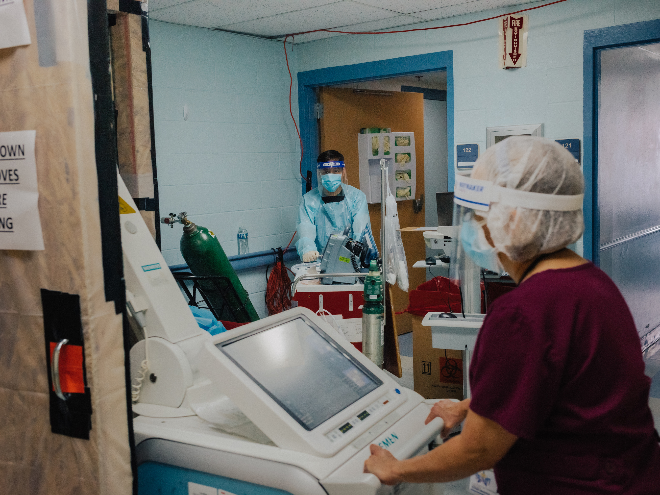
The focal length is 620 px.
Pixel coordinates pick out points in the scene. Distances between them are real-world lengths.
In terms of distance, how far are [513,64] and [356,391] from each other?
9.79 feet

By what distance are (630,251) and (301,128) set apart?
2568mm

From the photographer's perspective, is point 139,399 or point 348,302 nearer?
point 139,399

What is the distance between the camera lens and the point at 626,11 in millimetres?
3446

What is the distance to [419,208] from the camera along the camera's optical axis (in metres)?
5.23

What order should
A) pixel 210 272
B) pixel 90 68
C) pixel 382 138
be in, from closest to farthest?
1. pixel 90 68
2. pixel 210 272
3. pixel 382 138

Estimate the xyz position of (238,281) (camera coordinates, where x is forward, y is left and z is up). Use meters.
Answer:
(3.38, 0.50, -0.19)

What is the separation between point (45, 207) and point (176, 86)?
113 inches

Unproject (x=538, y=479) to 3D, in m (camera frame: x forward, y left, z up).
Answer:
(1.05, -0.35, -0.39)

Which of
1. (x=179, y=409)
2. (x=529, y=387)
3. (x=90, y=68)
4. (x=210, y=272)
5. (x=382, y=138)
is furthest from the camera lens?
(x=382, y=138)

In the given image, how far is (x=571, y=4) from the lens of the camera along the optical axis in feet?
11.8

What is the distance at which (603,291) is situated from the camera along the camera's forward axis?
1025mm

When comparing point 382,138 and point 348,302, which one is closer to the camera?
point 348,302

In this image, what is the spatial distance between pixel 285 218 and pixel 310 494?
3688 mm

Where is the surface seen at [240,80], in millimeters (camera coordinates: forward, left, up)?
(4351, 631, 1179)

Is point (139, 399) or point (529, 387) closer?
point (529, 387)

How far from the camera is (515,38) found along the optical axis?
3.79 m

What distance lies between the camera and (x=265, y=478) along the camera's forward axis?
1215 millimetres

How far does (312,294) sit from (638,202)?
2651 millimetres

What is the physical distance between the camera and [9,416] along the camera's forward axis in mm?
1383

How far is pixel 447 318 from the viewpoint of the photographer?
102 inches

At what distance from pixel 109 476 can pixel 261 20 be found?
3.35 m

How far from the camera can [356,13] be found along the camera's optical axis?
389cm
